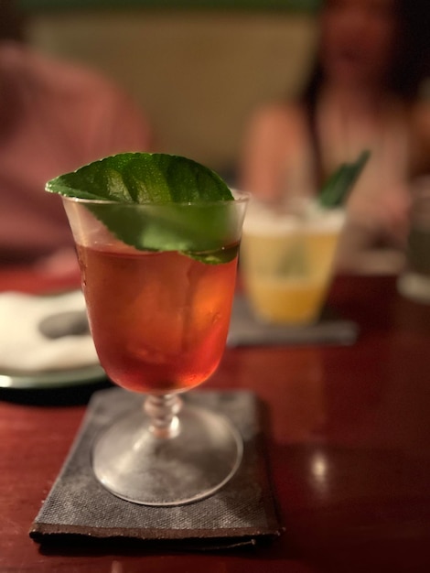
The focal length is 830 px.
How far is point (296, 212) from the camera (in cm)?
55.2
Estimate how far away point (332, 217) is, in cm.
52.8
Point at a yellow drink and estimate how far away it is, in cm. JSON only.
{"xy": [288, 263], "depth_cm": 53.9}
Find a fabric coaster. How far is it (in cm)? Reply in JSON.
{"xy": [161, 523], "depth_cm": 32.9}
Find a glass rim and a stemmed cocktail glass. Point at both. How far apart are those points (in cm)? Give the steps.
Glass rim: pixel (236, 200), depth ≈ 34.7 cm
Stemmed cocktail glass: pixel (162, 341), depth ≈ 35.7 cm
Difference in the image plane ≈ 6.7 cm
Depth difference = 35.7 − 34.7 = 1.0 cm
Straight-line distance = √(difference in the image plane² + depth difference²) = √(6.7² + 1.0²) = 6.8 cm
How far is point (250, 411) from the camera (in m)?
0.408
